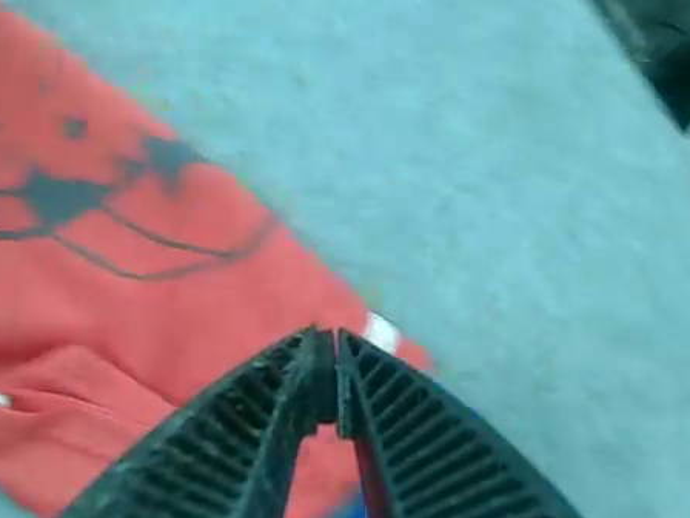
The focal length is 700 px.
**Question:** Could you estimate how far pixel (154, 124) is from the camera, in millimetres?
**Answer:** Somewhere near 298 mm.

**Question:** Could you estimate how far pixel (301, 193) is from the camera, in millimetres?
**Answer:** Somewhere near 316 mm.

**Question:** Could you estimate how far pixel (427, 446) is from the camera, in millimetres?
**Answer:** Somewhere near 99 mm.

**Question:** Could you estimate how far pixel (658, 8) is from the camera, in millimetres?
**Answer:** Somewhere near 1231 mm.

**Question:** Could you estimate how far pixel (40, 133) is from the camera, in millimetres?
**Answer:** Somewhere near 284 mm.

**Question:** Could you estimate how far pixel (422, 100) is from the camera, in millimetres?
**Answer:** Somewhere near 338 mm.

